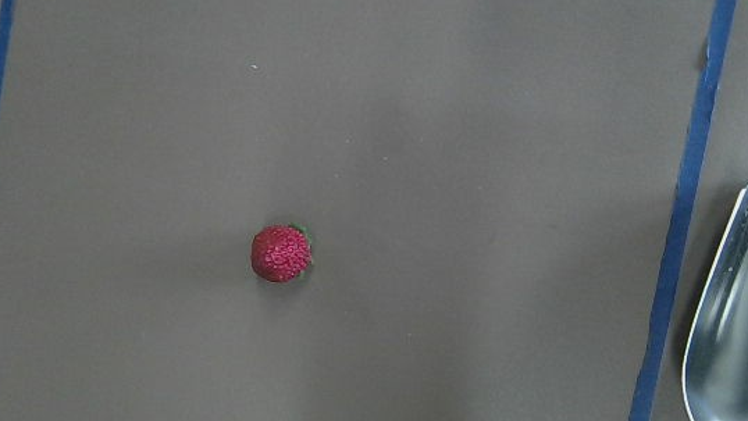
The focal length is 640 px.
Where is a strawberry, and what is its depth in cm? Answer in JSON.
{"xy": [281, 248], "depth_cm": 33.6}
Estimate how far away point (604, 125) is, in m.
0.334
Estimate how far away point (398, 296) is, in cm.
35.3
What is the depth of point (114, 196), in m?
0.376
